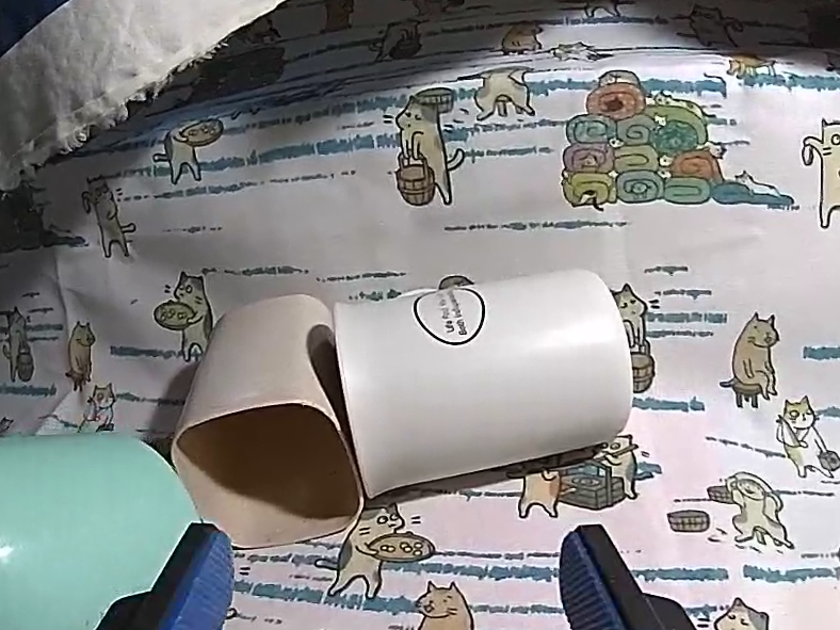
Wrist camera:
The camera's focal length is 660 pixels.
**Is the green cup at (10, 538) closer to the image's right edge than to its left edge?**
No

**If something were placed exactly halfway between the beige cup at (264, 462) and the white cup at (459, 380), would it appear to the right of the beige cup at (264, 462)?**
Yes

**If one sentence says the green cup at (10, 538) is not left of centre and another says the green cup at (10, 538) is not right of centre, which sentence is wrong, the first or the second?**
The first

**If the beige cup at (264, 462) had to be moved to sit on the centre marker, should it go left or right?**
Right

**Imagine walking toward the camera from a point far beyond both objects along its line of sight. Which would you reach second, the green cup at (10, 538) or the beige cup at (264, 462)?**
The green cup

